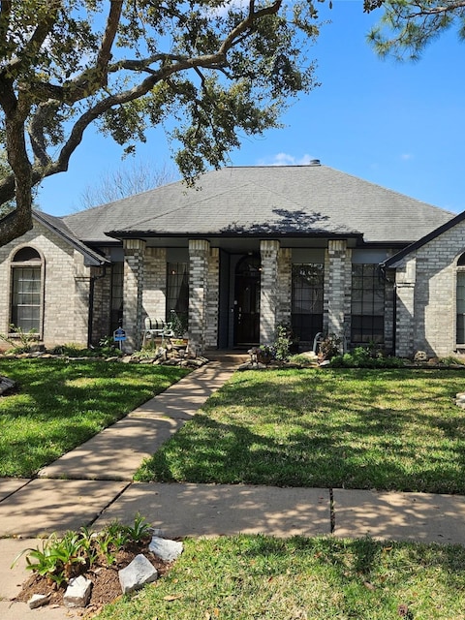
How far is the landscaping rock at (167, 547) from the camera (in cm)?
280.3
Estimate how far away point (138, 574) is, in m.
2.516
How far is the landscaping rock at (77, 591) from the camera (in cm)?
237.1
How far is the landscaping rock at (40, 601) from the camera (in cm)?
235.4
